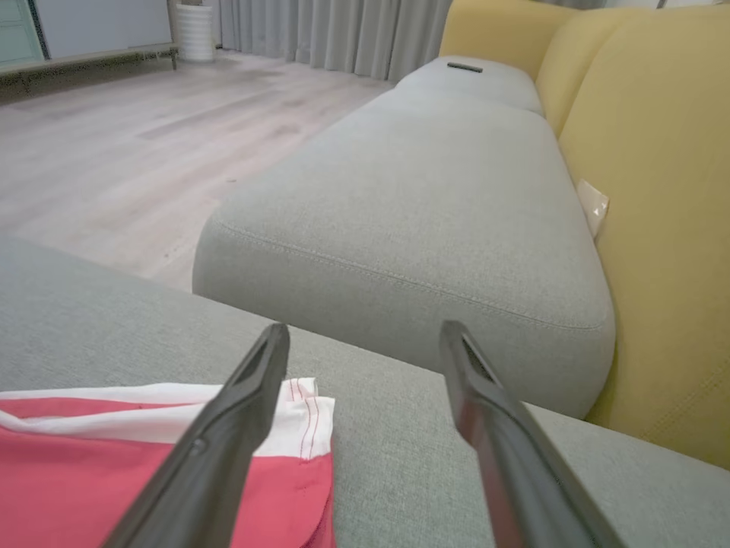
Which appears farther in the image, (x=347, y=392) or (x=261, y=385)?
(x=347, y=392)

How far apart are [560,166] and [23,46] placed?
7.688ft

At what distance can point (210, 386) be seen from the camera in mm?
223

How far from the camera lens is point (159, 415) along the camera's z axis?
0.193 m

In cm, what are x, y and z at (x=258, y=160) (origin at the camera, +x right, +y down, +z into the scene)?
(-42.7, -45.5, 154.0)

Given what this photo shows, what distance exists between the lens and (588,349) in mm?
429

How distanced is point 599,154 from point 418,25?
9.301 feet

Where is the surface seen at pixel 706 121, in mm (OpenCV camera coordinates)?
(405, -182, 450)

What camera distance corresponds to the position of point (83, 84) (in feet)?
6.887

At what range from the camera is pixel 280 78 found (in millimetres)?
2821

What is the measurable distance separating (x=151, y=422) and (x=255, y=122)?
1.970 metres

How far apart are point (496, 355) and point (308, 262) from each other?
249 millimetres

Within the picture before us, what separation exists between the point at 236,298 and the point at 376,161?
1.043 ft

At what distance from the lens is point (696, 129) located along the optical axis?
46.4cm

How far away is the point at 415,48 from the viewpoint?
3.148m

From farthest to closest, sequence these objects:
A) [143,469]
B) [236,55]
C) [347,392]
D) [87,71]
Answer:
[236,55] → [87,71] → [347,392] → [143,469]

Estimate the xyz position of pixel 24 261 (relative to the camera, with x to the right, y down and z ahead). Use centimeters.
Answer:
(-30.3, -1.2, 32.2)

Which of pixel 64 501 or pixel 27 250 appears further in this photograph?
pixel 27 250

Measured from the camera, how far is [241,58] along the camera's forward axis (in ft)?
10.832

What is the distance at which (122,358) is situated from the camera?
0.800 feet

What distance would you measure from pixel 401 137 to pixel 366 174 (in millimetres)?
208

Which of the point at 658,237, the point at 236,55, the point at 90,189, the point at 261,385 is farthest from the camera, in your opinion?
the point at 236,55

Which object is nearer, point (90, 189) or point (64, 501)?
point (64, 501)
